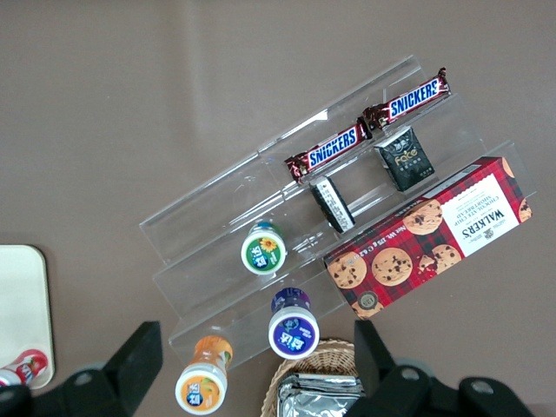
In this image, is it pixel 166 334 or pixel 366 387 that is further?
pixel 166 334

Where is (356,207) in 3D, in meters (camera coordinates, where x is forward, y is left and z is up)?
(0.576, -0.122, -0.002)

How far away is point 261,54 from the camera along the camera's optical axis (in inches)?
21.44

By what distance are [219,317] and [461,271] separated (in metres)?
0.408

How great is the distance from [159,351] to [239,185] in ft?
1.440

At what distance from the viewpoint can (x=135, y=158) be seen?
1.839ft

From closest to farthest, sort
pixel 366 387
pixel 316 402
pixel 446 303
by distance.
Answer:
pixel 366 387
pixel 316 402
pixel 446 303

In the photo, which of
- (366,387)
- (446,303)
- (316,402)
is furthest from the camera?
(446,303)

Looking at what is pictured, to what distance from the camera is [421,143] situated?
0.555 meters

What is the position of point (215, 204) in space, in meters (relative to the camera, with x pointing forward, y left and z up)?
(0.571, 0.112, 0.002)

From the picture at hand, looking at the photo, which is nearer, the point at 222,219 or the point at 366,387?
the point at 366,387

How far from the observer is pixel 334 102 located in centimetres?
55.4

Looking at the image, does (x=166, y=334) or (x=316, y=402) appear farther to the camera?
(x=166, y=334)

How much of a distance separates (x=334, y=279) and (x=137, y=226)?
0.345 meters

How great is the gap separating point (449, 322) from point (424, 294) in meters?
0.071

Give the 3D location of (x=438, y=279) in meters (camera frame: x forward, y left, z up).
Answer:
(0.587, -0.262, -0.124)

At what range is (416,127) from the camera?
55.3 cm

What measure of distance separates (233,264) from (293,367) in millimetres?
208

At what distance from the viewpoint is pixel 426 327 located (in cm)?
60.3

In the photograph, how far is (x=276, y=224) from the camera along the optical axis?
0.562m

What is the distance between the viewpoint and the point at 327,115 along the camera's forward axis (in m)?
0.555

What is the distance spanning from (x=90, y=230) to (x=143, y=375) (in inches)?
20.64

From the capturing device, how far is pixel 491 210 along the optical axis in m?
0.397
